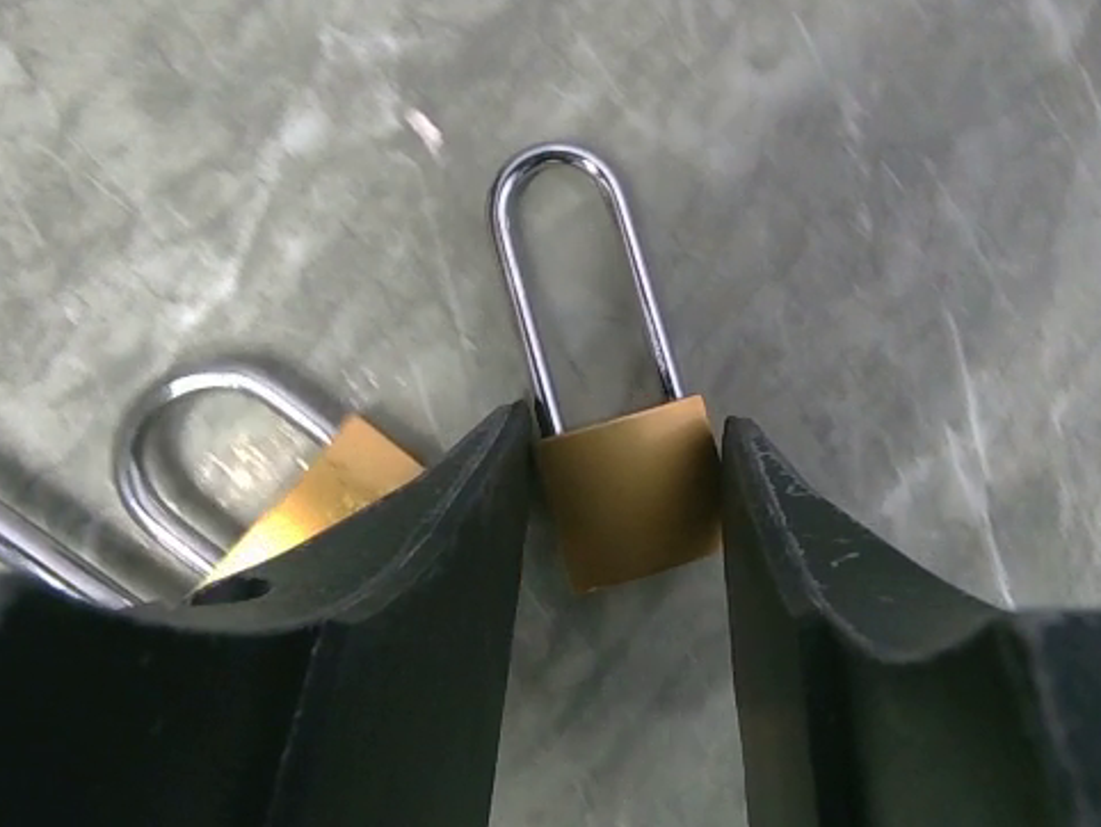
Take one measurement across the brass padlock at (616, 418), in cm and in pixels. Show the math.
Real size ≈ 7.6 cm
Endpoints: (544, 145), (657, 571)
Size in the image = √((657 - 544)² + (571 - 145)²) = 441 px
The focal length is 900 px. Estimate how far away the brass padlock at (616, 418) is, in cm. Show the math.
Distance from the camera = focal length × real size / size in the image = 900 × 7.6 / 441 = 15.5 cm
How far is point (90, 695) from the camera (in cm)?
4.0
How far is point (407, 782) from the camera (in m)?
0.077
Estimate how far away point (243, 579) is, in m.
0.080
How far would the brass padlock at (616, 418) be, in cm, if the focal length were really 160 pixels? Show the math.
Distance from the camera = focal length × real size / size in the image = 160 × 7.6 / 441 = 2.8 cm
